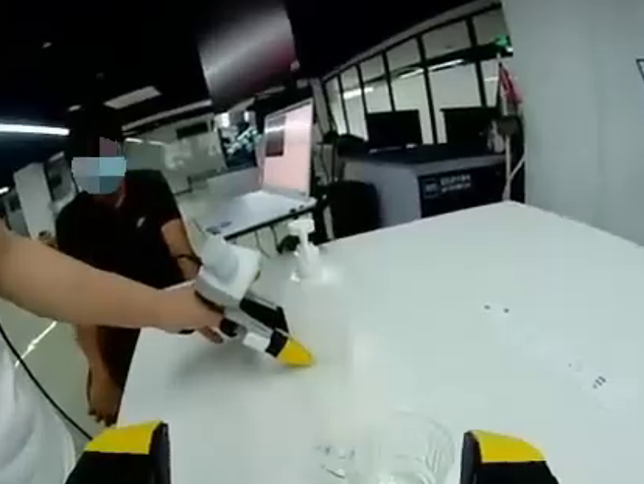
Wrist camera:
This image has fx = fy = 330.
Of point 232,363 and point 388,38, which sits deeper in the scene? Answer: Point 388,38.
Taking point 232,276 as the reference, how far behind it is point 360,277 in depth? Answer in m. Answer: 0.281 m.
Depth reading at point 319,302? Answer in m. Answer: 0.587 m.
